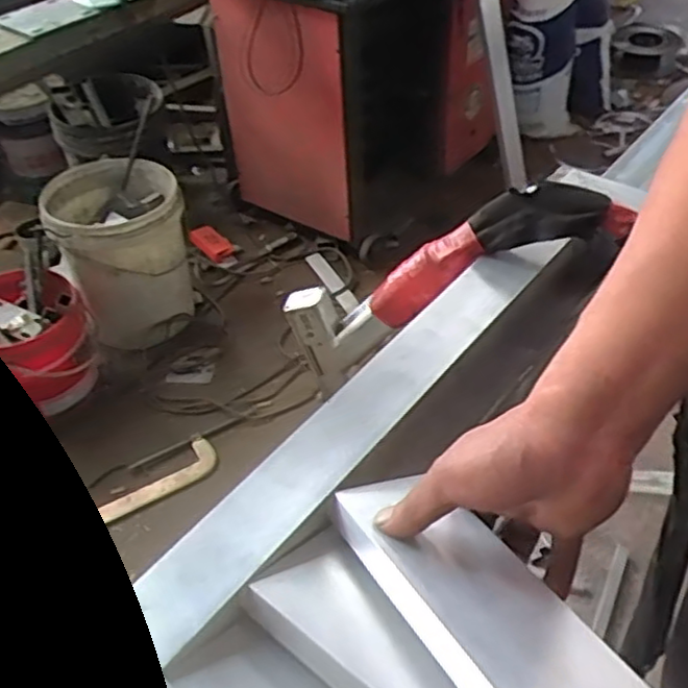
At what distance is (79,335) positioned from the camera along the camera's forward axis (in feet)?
5.025

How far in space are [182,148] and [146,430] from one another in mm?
1169

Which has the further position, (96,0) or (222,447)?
(222,447)

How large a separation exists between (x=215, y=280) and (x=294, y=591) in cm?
170.2

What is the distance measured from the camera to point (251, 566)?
0.418m

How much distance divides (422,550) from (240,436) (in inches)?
48.73

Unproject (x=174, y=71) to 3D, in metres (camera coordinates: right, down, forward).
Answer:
(-0.632, -1.018, 2.694)

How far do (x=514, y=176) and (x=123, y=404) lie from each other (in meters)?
1.536

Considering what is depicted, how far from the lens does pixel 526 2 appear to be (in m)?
2.137

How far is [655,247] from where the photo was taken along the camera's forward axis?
351mm

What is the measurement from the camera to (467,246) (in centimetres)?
61.3

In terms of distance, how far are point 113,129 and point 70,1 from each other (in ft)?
1.796

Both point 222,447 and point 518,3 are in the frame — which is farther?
point 518,3

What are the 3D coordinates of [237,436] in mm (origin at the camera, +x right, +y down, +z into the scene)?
(-239, 207, 1621)

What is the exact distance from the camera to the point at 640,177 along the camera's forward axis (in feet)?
2.591

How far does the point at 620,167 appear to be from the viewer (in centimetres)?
80.8

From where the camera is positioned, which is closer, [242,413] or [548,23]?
[242,413]

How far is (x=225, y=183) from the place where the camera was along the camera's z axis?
7.836ft

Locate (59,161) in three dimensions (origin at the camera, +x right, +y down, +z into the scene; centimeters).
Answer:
(-81.6, -52.5, 207.9)

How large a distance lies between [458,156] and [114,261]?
1.279 meters

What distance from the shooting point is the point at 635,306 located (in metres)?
0.353

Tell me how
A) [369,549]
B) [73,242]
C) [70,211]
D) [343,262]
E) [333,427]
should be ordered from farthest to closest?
[343,262], [70,211], [73,242], [333,427], [369,549]

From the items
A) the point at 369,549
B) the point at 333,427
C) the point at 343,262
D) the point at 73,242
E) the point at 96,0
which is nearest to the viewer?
the point at 369,549
